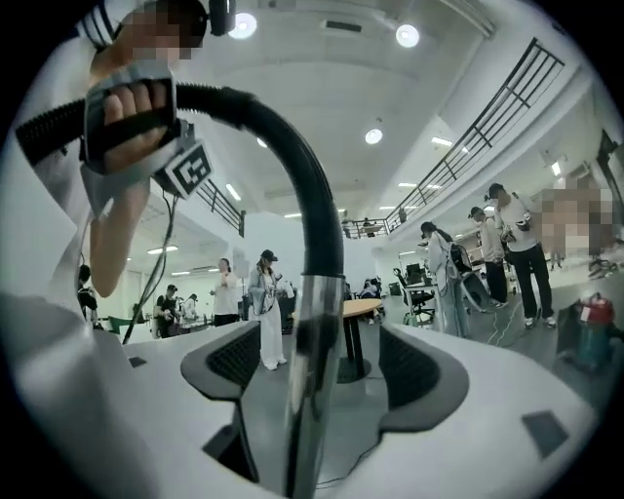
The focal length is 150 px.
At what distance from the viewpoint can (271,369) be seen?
5.858ft

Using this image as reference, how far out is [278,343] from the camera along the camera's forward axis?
193.9 centimetres

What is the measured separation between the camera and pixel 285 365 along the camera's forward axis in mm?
1909

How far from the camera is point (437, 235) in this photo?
4.409ft

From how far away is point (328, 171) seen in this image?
604.3cm
